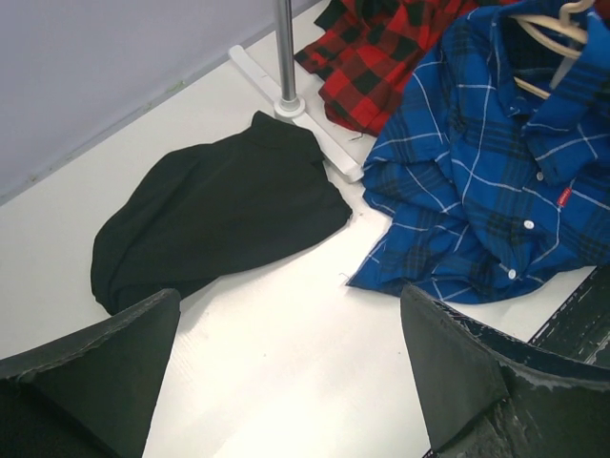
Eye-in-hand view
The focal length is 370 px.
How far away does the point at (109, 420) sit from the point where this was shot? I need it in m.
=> 0.09 meters.
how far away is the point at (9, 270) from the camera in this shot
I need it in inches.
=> 22 inches.
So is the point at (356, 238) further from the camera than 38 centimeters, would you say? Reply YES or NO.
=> YES.
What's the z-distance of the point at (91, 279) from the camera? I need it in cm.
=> 48 centimeters.
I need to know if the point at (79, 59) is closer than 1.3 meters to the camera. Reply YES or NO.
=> YES.
